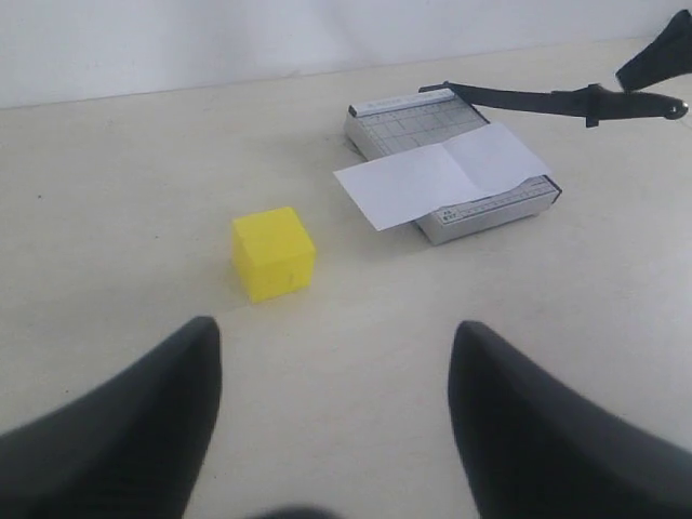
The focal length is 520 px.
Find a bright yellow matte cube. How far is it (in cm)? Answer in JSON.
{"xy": [275, 251], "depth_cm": 47.5}
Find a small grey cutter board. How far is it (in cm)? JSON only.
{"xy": [395, 124], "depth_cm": 67.8}
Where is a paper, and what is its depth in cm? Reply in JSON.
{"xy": [481, 162], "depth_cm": 65.0}
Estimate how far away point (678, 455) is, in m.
0.067
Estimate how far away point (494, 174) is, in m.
0.639
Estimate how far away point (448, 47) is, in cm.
87.9
